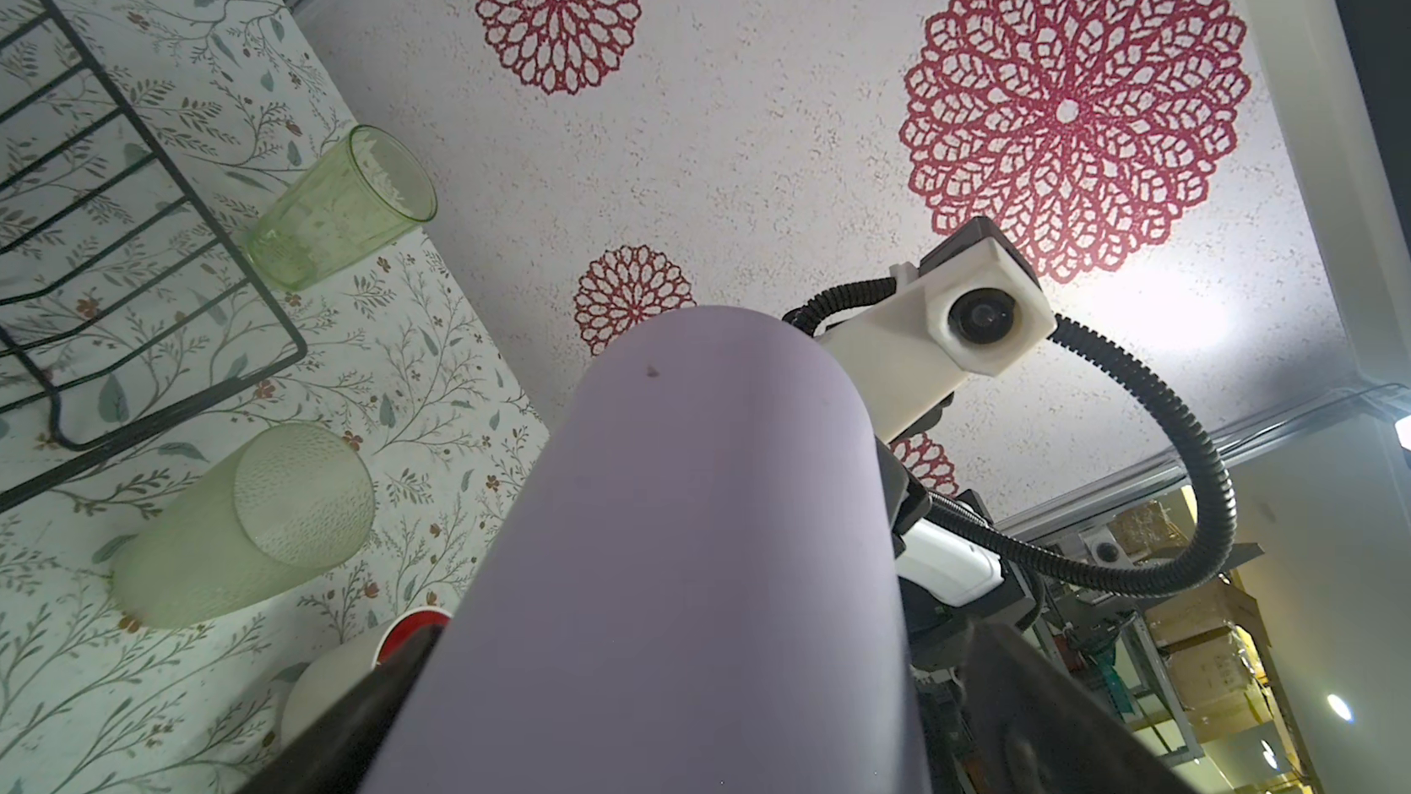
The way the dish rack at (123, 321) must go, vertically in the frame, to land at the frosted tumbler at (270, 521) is down.
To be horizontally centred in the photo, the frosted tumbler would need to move right.
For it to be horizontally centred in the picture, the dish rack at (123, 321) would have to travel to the right.
